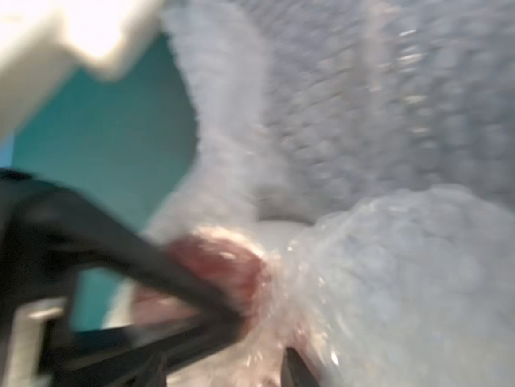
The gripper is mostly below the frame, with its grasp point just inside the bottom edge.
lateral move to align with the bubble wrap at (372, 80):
right by 7 cm
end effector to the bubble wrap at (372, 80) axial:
8 cm
